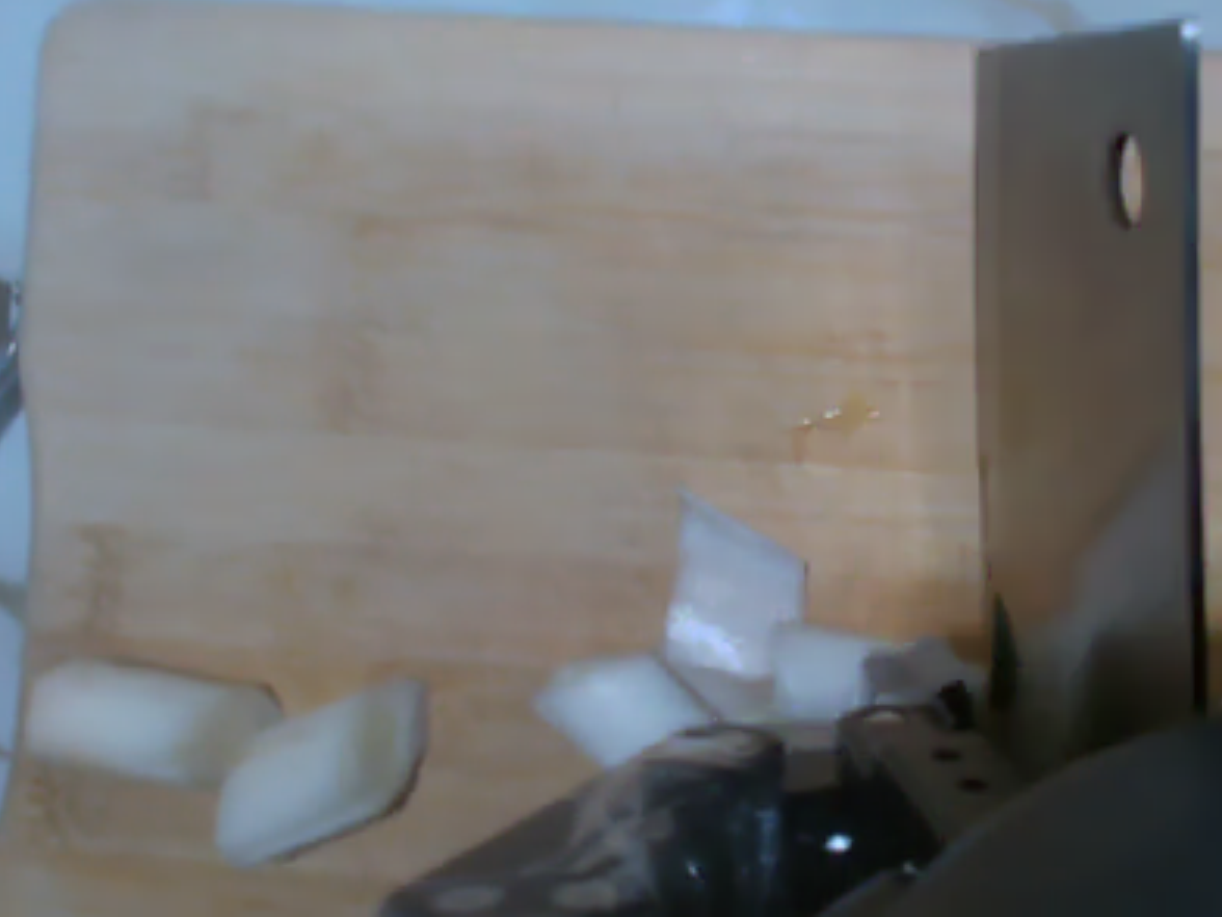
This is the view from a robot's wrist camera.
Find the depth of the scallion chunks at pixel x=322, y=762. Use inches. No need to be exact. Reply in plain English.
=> About 10 in.
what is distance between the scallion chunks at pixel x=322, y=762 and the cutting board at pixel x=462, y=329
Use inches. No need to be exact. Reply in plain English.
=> Roughly 3 in in a straight line.
